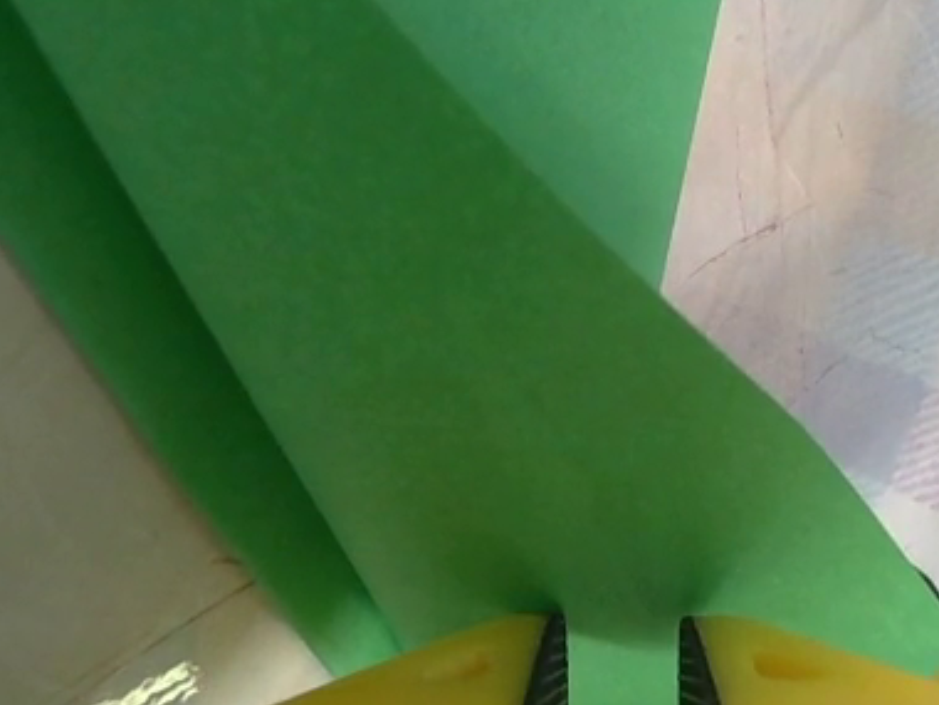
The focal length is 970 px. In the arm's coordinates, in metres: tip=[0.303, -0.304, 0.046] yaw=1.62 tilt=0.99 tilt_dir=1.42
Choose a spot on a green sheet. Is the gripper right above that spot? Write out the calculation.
Green sheet: pixel (510, 431)
Where the gripper would land: (622, 665)
Gap right in the picture ≈ -0.005 m
Gap up in the picture ≈ 0.029 m
Picture right, in the arm's axes = (cos(yaw), sin(yaw)) = (cos(1.62), sin(1.62)) = (-0.049, 0.999)
Picture up, in the arm's axes = (-sin(yaw), cos(yaw)) = (-0.999, -0.049)
Move = gap right × picture right + gap up × picture up = -0.005 × (-0.049, 0.999) + 0.029 × (-0.999, -0.049) = (-0.029, -0.006) m
New position = tip + move = (0.303, -0.304) + (-0.029, -0.006) = (0.274, -0.310) m
Distance to move = √((-0.029)² + (-0.006)²) = 0.030 m
Lined up (within 0.02 m)? 0.030 ≥ 0.02, so no
